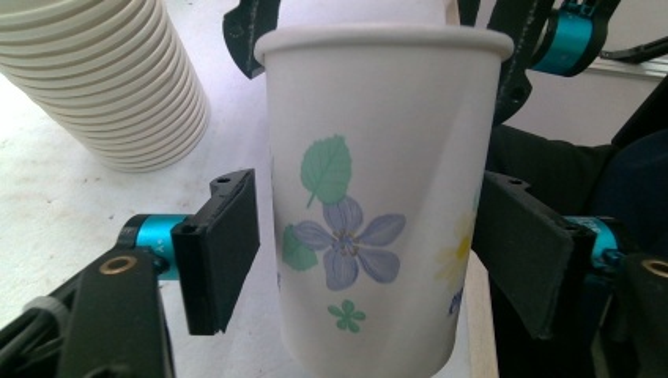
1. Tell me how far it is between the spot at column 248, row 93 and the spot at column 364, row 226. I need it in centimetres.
Somewhere around 18.3 centimetres.
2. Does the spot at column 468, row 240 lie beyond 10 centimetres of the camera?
no
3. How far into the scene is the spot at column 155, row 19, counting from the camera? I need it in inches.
That's 5.7 inches.
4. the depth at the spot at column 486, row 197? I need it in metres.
The spot at column 486, row 197 sits about 0.091 metres away.
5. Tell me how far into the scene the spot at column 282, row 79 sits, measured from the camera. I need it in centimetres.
Maybe 6.0 centimetres.
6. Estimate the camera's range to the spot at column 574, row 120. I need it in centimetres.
Somewhere near 93.3 centimetres.
